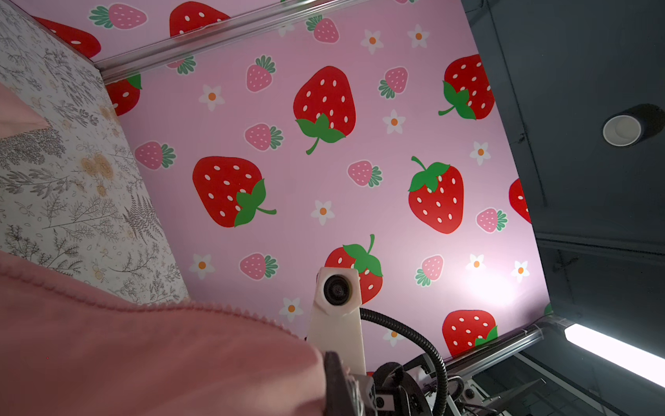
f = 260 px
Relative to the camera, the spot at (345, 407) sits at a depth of 68 mm.
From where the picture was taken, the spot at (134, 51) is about 604 mm away.
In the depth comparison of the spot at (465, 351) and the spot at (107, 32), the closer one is the spot at (107, 32).
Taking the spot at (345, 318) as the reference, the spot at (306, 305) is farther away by 497 mm.
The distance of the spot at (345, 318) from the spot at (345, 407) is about 135 mm.
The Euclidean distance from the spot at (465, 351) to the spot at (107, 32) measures 1150 mm.
